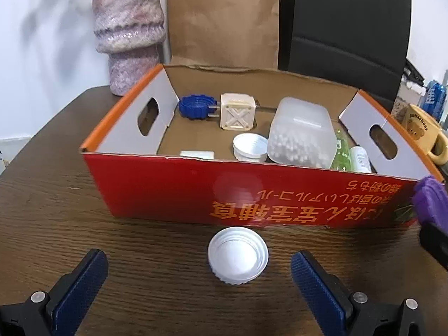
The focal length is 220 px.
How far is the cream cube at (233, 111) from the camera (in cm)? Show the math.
Actual span: about 4.3 cm
Endpoints: (220, 111), (255, 112)
Apparent span = sqrt((255 - 220)^2 + (112 - 111)^2) = 35 px
Distance from the camera = focal length * actual span / apparent span = 220 * 4.3 / 35 = 27.0 cm
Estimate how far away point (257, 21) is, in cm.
28.0
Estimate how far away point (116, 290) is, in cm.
13.3
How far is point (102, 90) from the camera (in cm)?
41.3
